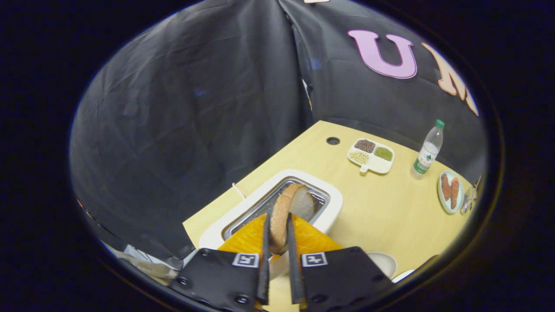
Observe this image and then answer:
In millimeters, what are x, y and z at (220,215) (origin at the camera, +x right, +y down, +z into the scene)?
(-166, 166, 333)

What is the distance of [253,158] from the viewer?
707 millimetres

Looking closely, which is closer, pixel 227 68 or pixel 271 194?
pixel 271 194

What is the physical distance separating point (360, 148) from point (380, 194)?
0.667 ft

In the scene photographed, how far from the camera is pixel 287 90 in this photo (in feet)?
2.011

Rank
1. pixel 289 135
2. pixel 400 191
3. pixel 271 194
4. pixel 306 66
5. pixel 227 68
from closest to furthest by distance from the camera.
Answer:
pixel 271 194
pixel 400 191
pixel 227 68
pixel 306 66
pixel 289 135

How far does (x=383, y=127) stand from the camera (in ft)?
1.740

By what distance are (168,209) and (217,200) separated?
1.307 feet

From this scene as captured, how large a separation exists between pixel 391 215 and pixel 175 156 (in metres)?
0.745

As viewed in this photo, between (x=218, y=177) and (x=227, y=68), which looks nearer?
(x=227, y=68)

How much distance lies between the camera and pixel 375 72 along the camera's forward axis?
1.193ft

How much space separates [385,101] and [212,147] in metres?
0.783

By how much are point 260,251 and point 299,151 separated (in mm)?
452

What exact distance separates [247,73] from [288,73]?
19.4 cm

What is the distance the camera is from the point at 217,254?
0.062 m

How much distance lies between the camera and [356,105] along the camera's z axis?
1.821 feet

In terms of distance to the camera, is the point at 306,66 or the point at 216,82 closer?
the point at 216,82

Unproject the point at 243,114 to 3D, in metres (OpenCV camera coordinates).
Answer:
(-0.169, -0.238, 0.581)

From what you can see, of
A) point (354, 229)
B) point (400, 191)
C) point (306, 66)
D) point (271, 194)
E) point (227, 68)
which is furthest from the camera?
point (306, 66)

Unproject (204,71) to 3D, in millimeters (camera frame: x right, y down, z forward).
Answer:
(-294, -398, 375)

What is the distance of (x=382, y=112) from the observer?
0.485 m

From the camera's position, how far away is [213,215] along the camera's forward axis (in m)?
0.333

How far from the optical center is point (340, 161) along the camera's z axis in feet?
1.425
